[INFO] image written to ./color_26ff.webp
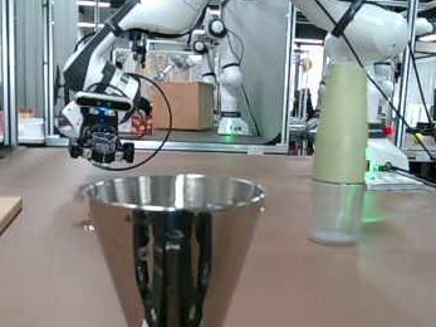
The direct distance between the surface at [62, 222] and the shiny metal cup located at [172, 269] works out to 64 cm.
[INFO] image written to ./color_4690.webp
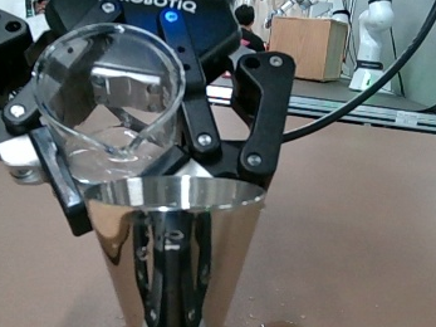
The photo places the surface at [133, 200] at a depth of 13 cm.
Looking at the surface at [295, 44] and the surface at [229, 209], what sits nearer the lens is the surface at [229, 209].
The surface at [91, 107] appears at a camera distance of 17 cm.
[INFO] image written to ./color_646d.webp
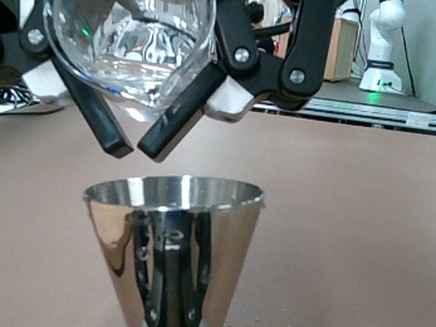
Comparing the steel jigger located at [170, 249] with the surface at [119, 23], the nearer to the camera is the steel jigger located at [170, 249].
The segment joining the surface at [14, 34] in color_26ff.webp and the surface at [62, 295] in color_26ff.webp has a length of 150 cm.
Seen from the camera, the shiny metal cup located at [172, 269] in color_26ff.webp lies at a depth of 11 cm.
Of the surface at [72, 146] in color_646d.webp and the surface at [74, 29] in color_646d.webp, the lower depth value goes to the surface at [74, 29] in color_646d.webp.
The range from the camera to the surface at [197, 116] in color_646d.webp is 19 cm.
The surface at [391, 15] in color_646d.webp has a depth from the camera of 235 cm.
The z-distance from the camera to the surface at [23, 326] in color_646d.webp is 28 cm.
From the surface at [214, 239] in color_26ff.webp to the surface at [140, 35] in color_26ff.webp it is 100 cm.
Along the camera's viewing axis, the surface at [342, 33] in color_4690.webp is 293 cm out.
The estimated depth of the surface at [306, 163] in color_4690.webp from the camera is 75 cm.
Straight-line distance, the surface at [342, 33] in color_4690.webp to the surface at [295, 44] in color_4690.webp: 30 cm.
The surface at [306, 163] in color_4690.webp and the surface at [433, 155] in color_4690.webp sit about 36 cm from each other.
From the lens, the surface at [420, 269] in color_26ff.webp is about 55 cm away.
